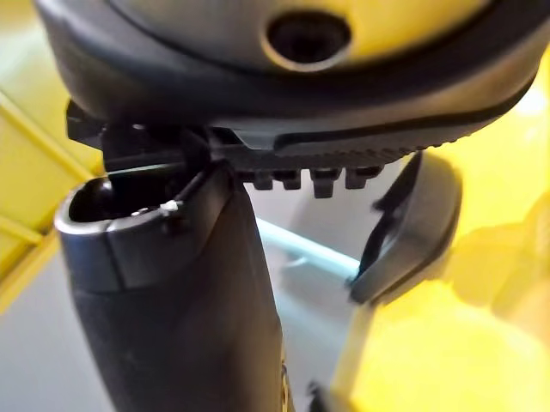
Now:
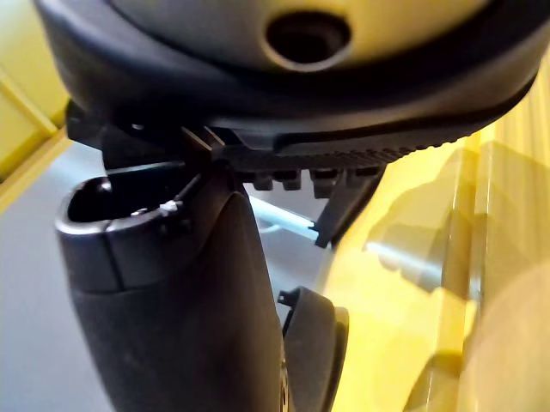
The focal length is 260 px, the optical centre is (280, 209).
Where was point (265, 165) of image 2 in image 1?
on the gripper
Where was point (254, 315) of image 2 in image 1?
on the gripper
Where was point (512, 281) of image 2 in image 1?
out of view
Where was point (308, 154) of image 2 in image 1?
on the gripper
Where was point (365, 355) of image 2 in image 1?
out of view
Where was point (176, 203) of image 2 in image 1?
on the gripper
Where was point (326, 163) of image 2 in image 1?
on the gripper
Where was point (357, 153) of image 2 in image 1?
on the gripper
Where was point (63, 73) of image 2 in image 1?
on the gripper
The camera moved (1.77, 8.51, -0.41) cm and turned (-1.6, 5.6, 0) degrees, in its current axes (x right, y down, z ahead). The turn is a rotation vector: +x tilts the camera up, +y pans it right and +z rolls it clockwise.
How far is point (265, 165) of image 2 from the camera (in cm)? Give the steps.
Same point in image 1: it moves with the camera, so can't triangulate
Depth by eye: about 6.7 cm
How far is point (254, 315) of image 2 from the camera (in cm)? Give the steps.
Same point in image 1: it moves with the camera, so can't triangulate
Depth by eye: about 6.2 cm
